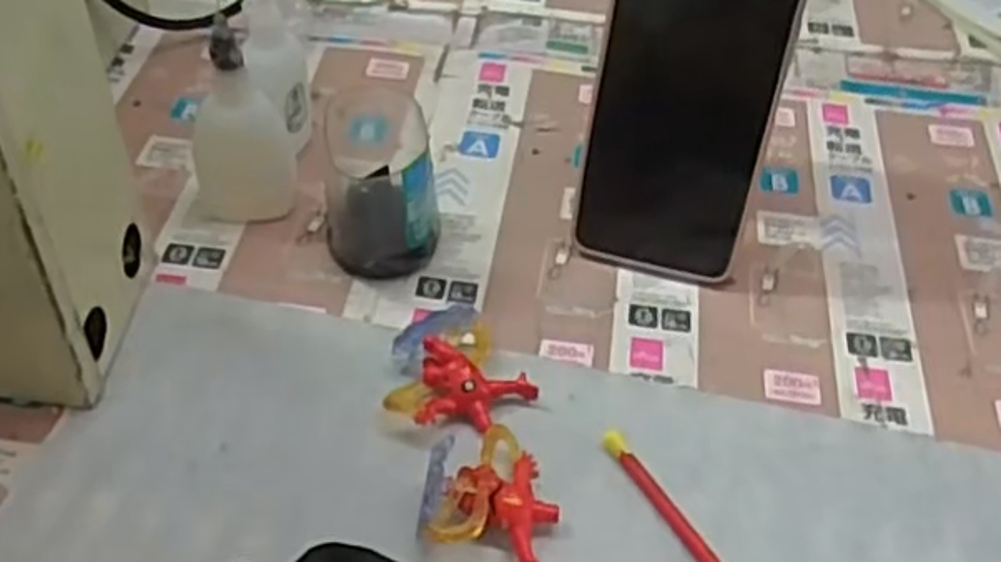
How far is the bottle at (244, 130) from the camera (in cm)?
46.2
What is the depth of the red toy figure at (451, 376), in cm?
40.8
